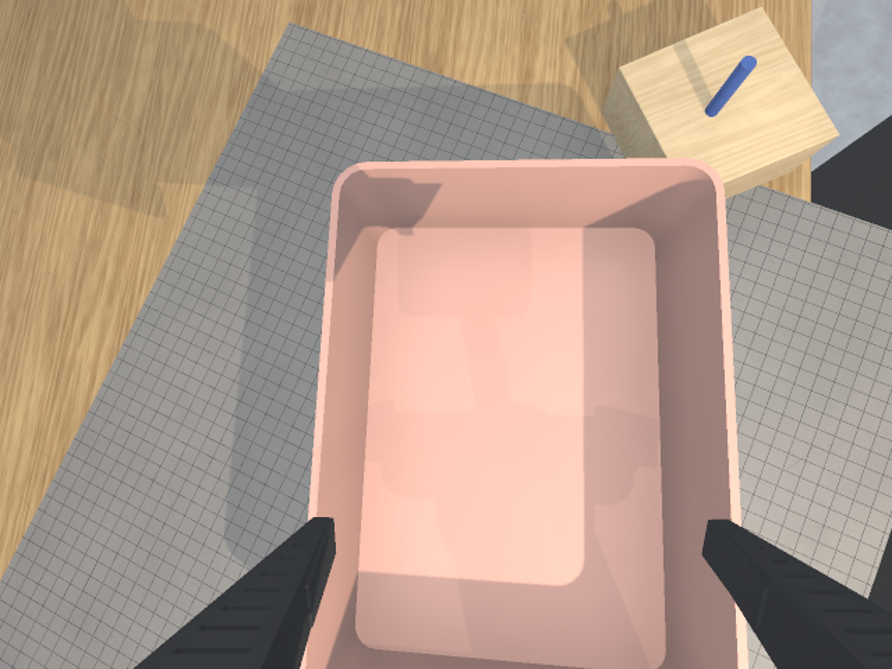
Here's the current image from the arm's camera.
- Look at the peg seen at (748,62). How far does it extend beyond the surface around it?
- about 35 millimeters
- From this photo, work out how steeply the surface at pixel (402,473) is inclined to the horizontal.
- about 0°
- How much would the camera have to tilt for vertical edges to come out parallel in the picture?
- about 80°
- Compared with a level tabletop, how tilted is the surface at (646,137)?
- about 90°
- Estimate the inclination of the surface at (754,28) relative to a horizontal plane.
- about 0°
